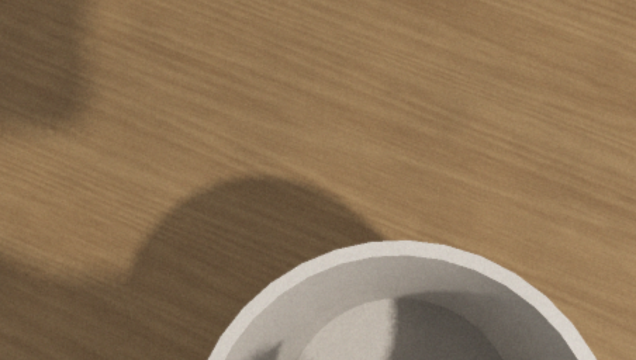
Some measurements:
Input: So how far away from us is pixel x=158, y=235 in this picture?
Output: 0.267 m
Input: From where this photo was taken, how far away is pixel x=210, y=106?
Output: 0.277 m
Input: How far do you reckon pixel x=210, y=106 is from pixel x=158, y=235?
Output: 0.052 m
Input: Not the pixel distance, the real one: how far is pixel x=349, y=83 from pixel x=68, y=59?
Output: 0.109 m
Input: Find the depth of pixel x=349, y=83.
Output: 0.273 m
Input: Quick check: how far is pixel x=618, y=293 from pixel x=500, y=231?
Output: 0.045 m
